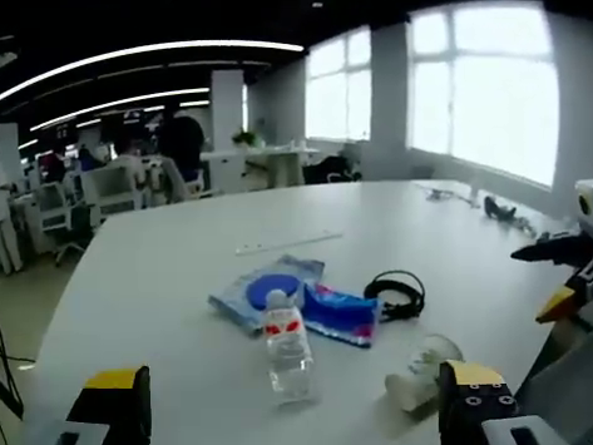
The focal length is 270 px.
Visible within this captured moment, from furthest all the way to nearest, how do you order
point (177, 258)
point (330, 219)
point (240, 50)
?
point (240, 50), point (330, 219), point (177, 258)

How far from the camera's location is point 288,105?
5044 mm

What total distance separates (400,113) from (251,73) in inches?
175.67

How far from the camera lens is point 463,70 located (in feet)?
6.407

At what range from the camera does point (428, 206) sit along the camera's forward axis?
105.6 centimetres

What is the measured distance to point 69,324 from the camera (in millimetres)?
329

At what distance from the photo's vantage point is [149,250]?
2.051 feet

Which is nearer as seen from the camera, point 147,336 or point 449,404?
point 449,404

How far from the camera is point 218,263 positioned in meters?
0.565

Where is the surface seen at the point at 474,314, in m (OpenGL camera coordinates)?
(0.332, -0.156, -0.389)

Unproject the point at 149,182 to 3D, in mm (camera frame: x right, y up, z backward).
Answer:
(-1576, 476, -2555)

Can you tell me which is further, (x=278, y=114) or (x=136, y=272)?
(x=278, y=114)

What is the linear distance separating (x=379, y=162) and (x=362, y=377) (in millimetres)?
1573

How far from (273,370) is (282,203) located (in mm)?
774

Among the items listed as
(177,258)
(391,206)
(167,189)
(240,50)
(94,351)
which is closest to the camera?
(94,351)

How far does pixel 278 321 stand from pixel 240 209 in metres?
0.672

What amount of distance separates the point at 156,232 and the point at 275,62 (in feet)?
18.778

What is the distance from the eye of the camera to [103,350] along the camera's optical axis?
0.292 metres

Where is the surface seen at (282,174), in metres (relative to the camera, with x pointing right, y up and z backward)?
(-0.203, 0.723, -3.985)

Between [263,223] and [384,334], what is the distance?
523 mm

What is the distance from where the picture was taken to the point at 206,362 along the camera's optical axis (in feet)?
0.990

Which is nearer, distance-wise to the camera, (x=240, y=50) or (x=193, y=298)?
(x=193, y=298)

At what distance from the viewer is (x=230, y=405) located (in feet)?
0.795
